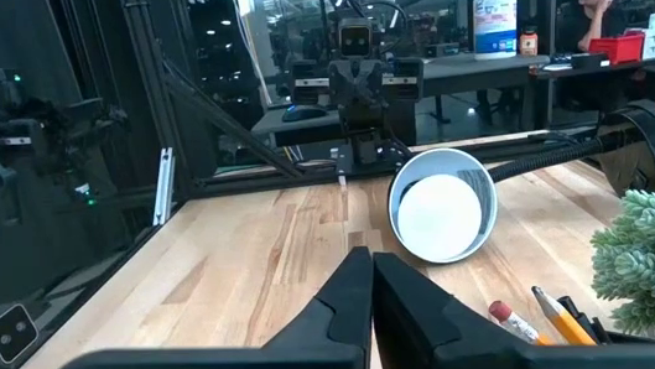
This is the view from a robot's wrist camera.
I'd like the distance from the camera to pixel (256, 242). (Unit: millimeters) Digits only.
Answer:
572
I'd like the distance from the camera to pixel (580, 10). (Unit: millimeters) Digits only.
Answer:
2771
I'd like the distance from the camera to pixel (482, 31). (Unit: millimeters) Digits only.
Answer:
1067
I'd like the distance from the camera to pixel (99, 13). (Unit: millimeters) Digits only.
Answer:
2504
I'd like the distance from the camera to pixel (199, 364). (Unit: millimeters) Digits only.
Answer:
34
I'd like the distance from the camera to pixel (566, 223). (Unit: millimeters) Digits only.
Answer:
488
